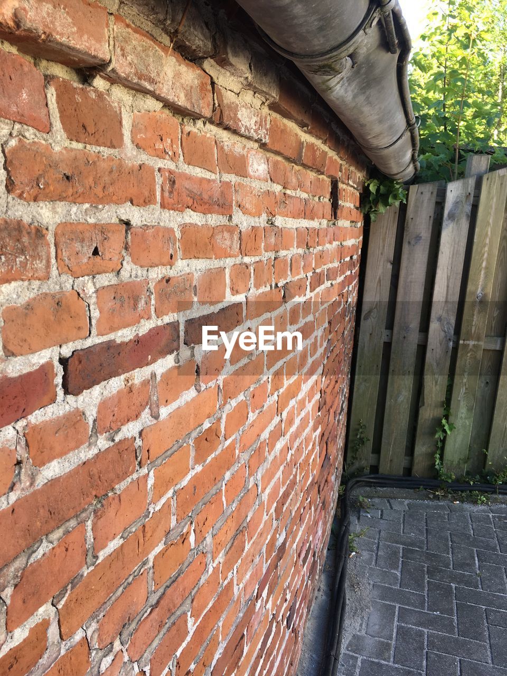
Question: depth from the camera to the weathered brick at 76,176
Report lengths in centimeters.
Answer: About 86.2 cm

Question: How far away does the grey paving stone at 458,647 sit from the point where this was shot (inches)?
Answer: About 80.9 in

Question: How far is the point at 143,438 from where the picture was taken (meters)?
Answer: About 0.989 m

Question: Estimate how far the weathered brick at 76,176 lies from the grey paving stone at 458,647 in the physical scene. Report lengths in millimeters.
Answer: About 1946 mm

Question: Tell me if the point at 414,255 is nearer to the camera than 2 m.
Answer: Nope

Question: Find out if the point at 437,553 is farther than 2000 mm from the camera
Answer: Yep

